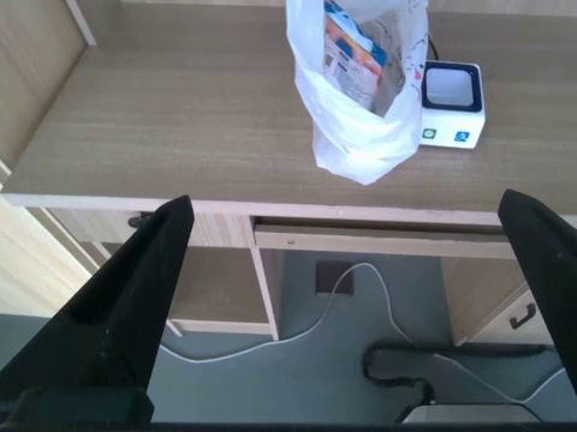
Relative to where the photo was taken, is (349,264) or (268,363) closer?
(268,363)

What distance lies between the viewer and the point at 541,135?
1.870 ft

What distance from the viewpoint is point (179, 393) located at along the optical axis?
1.04 meters

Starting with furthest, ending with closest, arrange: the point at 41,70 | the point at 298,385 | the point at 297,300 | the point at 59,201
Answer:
the point at 297,300 → the point at 298,385 → the point at 41,70 → the point at 59,201

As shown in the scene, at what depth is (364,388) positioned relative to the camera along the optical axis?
1.03 meters

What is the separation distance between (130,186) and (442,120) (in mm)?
417

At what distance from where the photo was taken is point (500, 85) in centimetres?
63.4

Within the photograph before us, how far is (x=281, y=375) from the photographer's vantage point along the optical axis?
1055mm

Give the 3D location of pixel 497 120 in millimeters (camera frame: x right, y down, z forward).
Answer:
(311, -143, 588)

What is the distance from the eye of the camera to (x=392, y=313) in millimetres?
1133

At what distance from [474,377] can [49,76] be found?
3.757 feet

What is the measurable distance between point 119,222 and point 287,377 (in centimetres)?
67.5

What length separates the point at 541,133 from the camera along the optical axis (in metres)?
0.57

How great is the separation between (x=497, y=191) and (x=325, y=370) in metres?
0.72

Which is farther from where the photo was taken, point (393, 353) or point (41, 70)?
point (393, 353)

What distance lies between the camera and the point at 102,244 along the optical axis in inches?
26.61

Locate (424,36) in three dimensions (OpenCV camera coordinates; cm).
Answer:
(16.1, -21.3, 47.1)

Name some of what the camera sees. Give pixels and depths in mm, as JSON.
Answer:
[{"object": "bag", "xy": [362, 84], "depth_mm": 490}]
